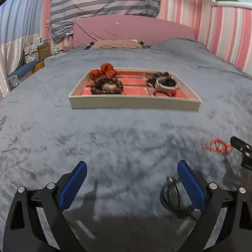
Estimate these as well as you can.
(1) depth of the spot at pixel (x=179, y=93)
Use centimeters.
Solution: It's 34.8 cm away.
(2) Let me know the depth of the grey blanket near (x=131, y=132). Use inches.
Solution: 8.4 in from the camera.
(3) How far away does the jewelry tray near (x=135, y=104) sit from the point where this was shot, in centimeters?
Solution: Roughly 26.3 cm from the viewpoint.
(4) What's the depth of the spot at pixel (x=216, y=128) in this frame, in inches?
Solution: Close to 9.2 in.
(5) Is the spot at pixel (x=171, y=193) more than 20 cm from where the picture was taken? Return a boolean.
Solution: false
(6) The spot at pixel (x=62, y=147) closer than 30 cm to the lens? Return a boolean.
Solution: true
